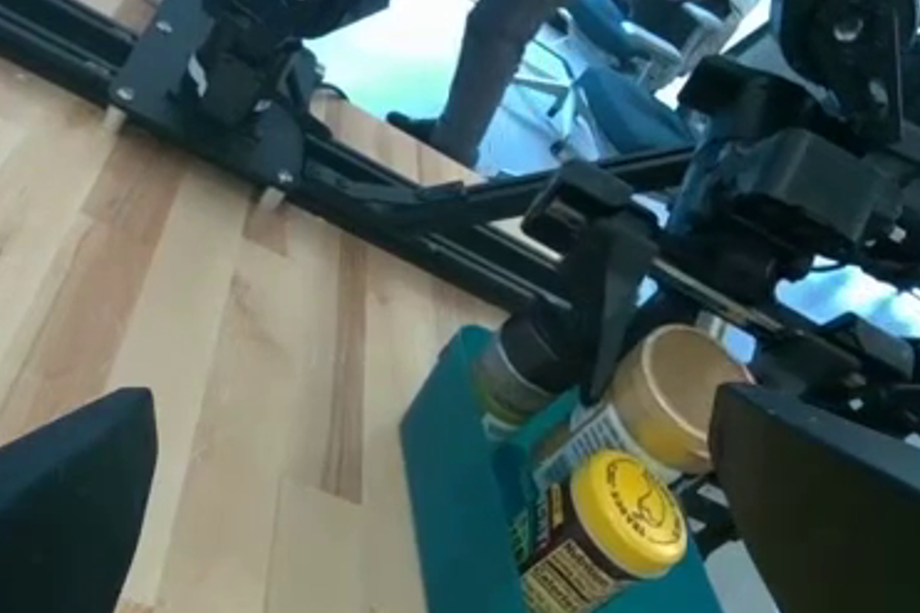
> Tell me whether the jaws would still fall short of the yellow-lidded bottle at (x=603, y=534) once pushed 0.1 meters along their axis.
yes
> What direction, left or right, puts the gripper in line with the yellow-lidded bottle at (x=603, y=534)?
right
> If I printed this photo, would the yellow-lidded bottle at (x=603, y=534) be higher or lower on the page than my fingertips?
lower
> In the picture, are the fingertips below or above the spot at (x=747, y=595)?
above
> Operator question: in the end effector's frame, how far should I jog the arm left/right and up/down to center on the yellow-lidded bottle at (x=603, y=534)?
0.076 meters right; 0.137 meters down
